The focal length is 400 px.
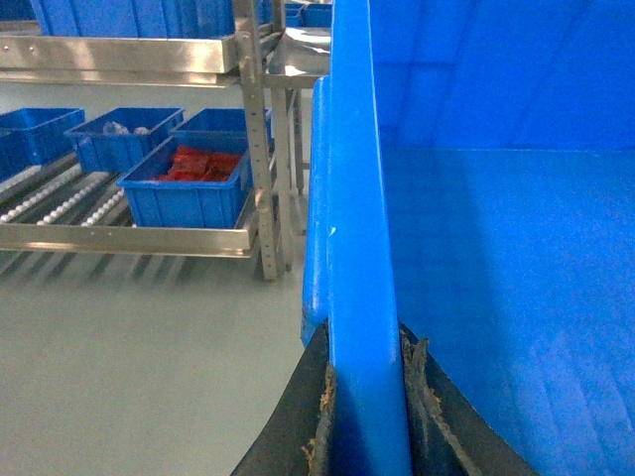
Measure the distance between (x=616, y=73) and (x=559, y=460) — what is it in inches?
9.72

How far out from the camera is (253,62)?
41.12 inches

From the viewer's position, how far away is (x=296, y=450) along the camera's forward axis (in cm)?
6.3

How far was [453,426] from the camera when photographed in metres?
0.07

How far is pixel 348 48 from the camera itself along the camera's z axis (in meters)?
0.15

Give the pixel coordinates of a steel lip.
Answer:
(129,238)

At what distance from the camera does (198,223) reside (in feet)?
4.03

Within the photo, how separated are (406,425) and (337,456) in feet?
0.05

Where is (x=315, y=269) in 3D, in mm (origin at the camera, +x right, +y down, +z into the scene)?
(-3, 6, 112)

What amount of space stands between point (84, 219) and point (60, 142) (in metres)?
0.64

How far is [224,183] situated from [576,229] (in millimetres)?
1019

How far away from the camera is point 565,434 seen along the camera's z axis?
8.48 inches

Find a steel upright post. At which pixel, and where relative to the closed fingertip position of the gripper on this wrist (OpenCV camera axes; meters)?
[261, 150], offset (-0.204, -0.312, 1.091)

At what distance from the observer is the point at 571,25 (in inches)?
9.78

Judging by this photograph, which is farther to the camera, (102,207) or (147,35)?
(102,207)

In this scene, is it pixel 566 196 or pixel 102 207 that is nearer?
pixel 566 196

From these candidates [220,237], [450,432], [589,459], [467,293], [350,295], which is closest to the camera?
[450,432]

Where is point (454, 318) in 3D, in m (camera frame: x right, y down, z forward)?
(0.080, 0.045, 0.251)

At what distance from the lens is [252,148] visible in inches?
46.61
